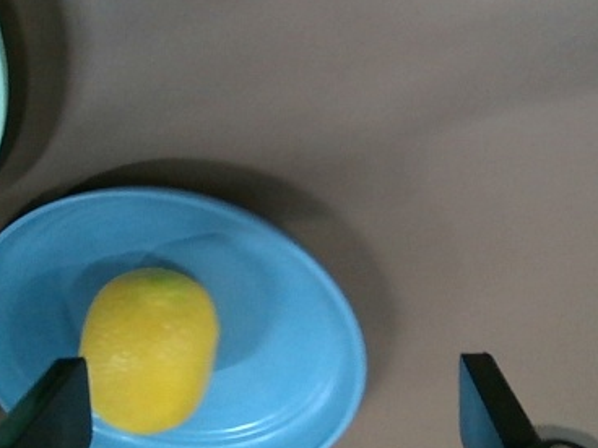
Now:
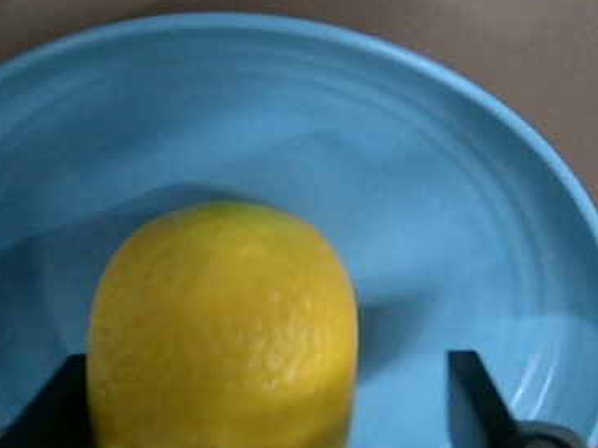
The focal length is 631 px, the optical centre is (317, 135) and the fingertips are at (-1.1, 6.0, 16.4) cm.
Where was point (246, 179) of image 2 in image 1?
[176, 253]
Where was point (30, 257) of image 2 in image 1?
[61, 277]
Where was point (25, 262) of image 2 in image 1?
[58, 279]
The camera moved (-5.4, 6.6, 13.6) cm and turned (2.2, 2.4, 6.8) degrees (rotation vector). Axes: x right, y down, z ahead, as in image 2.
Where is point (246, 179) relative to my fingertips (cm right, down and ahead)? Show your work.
In image 1: (176, 253)
Lens distortion: small
Corrected for the turn = (176, 253) rotated by (-2.2, -2.4, -6.8) degrees = (163, 297)
Disparity in y = 297 - 179 = 118 px
Pixels from centre = 297 - 135 = 162 px
Depth = (focal length × move down - pixels from centre × move ahead) / disparity = (631 × 6.6 - 162 × 13.6) / 118 = (4164.6 - 2203.2) / 118 = 1961.4 / 118 = 16.6 cm
Right of the camera = (x - centre x) × depth / focal length = (246 - 317) × 16.6 / 631 = -1.9 cm
Down from the camera = (y - centre y) × depth / focal length = (179 - 135) × 16.6 / 631 = 1.2 cm
From the fingertips = (right, down, depth) - fingertips = (-1.9, 1.2, 16.6) - (-1.1, 6.0, 16.4) = (-0.8, -4.8, 0.2) cm
Between the fingers? no
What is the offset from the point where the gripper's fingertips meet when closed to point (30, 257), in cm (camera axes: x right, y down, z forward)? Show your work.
In image 1: (61, 277)
Lens distortion: small
Corrected for the turn = (61, 277) rotated by (-2.2, -2.4, -6.8) degrees = (48, 337)
Disparity in y = 337 - 257 = 80 px
Pixels from centre = 337 - 135 = 202 px
Depth = (focal length × move down - pixels from centre × move ahead) / disparity = (631 × 6.6 - 202 × 13.6) / 80 = (4164.6 - 2747.2) / 80 = 1417.4 / 80 = 17.7 cm
Right of the camera = (x - centre x) × depth / focal length = (30 - 317) × 17.7 / 631 = -8.1 cm
Down from the camera = (y - centre y) × depth / focal length = (257 - 135) × 17.7 / 631 = 3.4 cm
From the fingertips = (right, down, depth) - fingertips = (-8.1, 3.4, 17.7) - (-1.1, 6.0, 16.4) = (-7.0, -2.6, 1.3) cm
Between the fingers? no
